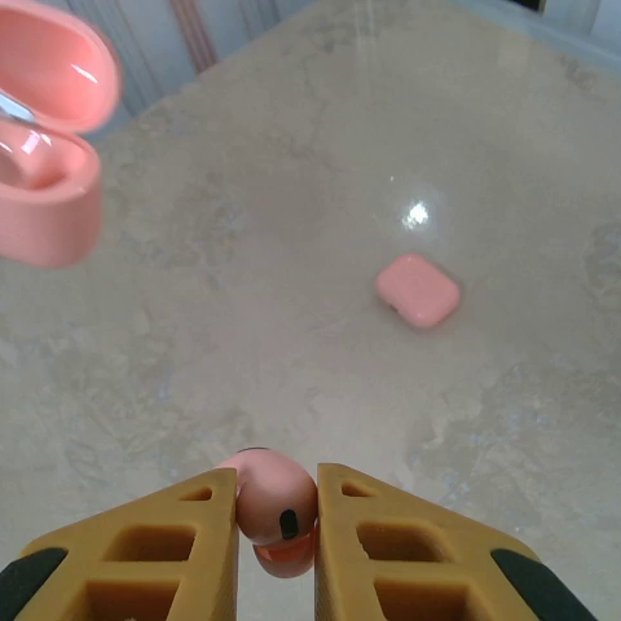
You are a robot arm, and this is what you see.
**Question:** Is the pink case at (412, 283)'s width bigger than 4 inches? True or false?
**Answer:** False.

**Question:** Is the lid farther from the camera than the pink case at (412, 283), or is it the other way around?
**Answer:** The pink case.

